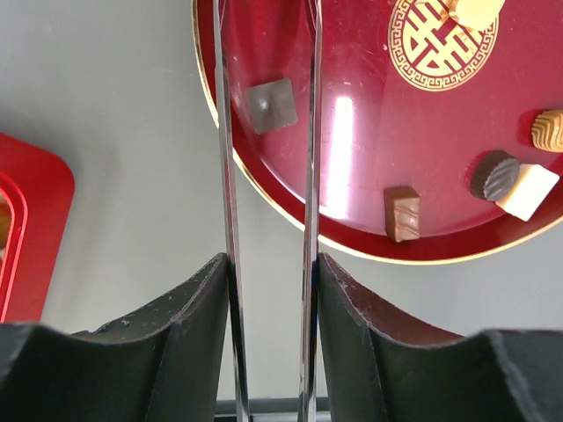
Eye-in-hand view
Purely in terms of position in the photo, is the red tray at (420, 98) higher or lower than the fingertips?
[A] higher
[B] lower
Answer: [A] higher
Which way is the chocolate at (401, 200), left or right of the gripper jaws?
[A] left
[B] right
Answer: [B] right
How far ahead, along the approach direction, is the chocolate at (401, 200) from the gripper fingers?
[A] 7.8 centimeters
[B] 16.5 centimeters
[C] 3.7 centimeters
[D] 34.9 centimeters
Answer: [A] 7.8 centimeters
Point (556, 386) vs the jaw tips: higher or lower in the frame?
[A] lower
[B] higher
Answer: [A] lower
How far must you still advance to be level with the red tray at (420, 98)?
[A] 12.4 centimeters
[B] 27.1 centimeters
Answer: [A] 12.4 centimeters
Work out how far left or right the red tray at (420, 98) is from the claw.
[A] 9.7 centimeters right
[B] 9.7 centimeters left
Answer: [A] 9.7 centimeters right
